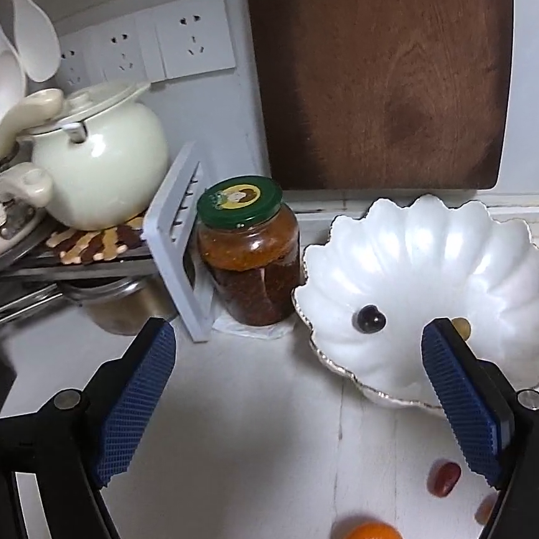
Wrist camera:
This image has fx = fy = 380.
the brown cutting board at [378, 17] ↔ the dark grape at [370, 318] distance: 0.30 m
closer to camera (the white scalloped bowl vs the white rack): the white rack
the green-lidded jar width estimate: 0.10 m
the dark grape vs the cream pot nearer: the cream pot
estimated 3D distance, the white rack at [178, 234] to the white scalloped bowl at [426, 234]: 0.29 m
